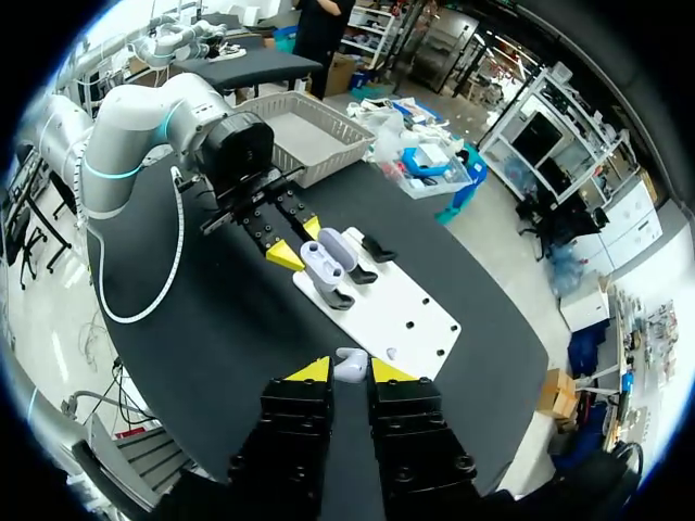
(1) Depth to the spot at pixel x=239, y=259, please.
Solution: 359 mm
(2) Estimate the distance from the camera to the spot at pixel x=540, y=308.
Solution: 1712 mm
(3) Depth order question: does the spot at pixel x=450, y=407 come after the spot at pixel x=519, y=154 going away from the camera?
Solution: no
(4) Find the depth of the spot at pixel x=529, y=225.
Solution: 2287 mm
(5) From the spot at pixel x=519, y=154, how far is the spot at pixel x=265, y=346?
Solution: 3146 mm
